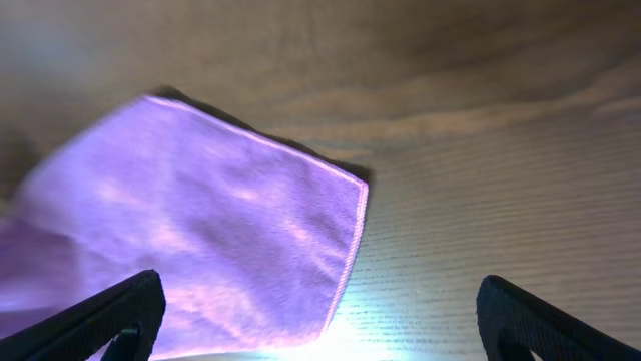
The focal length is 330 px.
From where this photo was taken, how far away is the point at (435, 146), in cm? 22 centimetres
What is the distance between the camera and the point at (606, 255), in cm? 20 centimetres
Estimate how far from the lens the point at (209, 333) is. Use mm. 269 millimetres
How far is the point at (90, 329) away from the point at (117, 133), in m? 0.26 metres
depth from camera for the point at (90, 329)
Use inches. 3 inches
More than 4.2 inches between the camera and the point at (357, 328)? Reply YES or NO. YES
